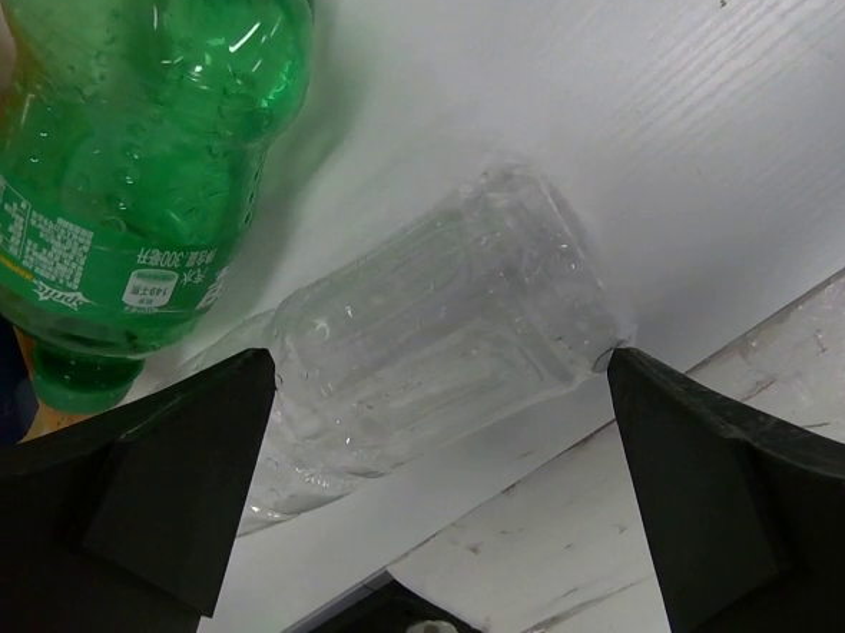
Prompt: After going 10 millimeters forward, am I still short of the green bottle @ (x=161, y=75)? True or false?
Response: true

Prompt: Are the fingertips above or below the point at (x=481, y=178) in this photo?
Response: below

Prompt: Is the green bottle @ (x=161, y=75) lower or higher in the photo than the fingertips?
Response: higher

